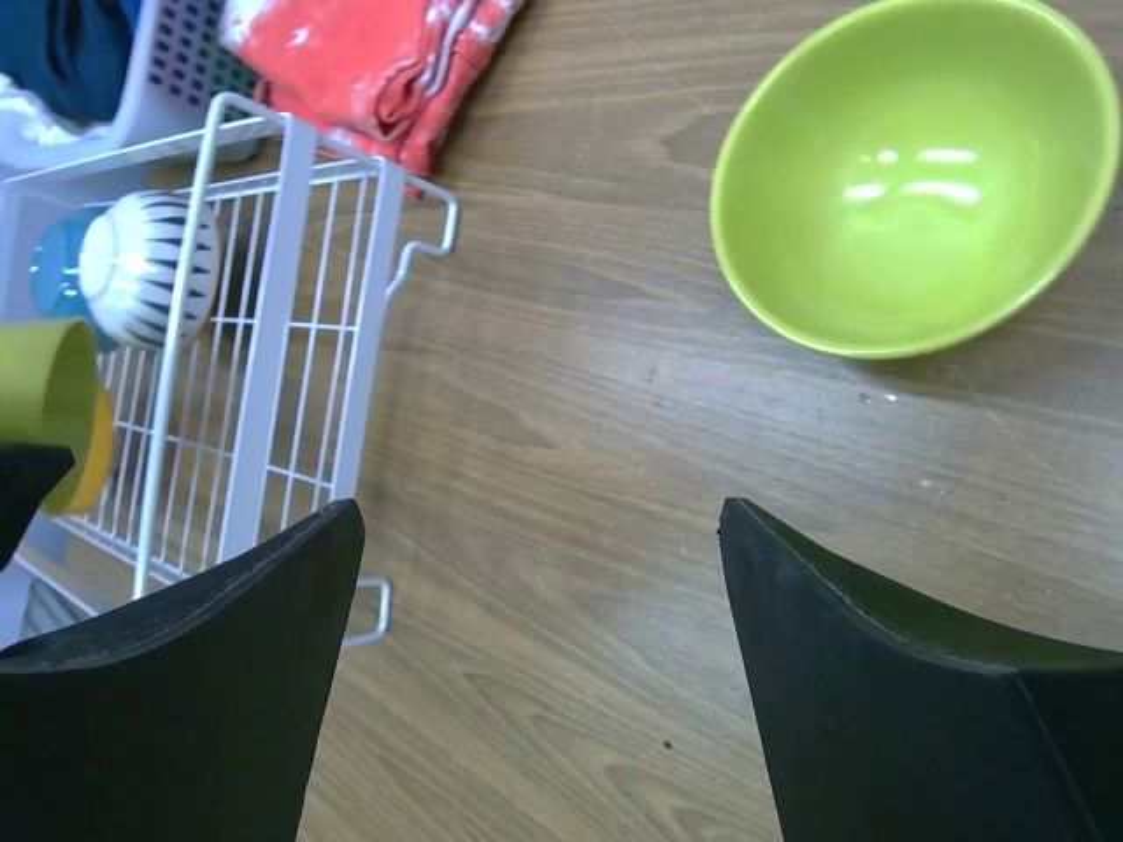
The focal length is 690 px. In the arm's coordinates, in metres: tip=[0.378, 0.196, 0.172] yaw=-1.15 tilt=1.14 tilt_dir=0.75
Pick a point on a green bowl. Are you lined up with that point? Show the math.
Green bowl: pixel (918, 167)
Going straight down, the gripper lands at: (776, 524)
Gap right in the image ≈ 0.067 m
Gap up in the image ≈ 0.111 m
Image right, in the arm's axes = (cos(yaw), sin(yaw)) = (cos(-1.15), sin(-1.15)) = (0.408, -0.913)
Image up, in the arm's axes = (-sin(yaw), cos(yaw)) = (0.913, 0.408)
Move = gap right × image right + gap up × image up = 0.067 × (0.408, -0.913) + 0.111 × (0.913, 0.408) = (0.129, -0.016) m
New position = tip + move = (0.378, 0.196) + (0.129, -0.016) = (0.507, 0.180) m
Distance to move = √(0.129² + (-0.016)²) = 0.130 m
Lined up (within 0.02 m)? 0.130 ≥ 0.02, so no
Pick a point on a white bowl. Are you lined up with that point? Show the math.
White bowl: pixel (134, 244)
Going straight down, the gripper lands at: (776, 524)
Gap right in the image ≈ -0.354 m
Gap up in the image ≈ 0.178 m
Image right, in the arm's axes = (cos(yaw), sin(yaw)) = (cos(-1.15), sin(-1.15)) = (0.408, -0.913)
Image up, in the arm's axes = (-sin(yaw), cos(yaw)) = (0.913, 0.408)
Move = gap right × image right + gap up × image up = -0.354 × (0.408, -0.913) + 0.178 × (0.913, 0.408) = (0.018, 0.396) m
New position = tip + move = (0.378, 0.196) + (0.018, 0.396) = (0.396, 0.592) m
Distance to move = √(0.018² + 0.396²) = 0.396 m
Lined up (within 0.02 m)? 0.396 ≥ 0.02, so no
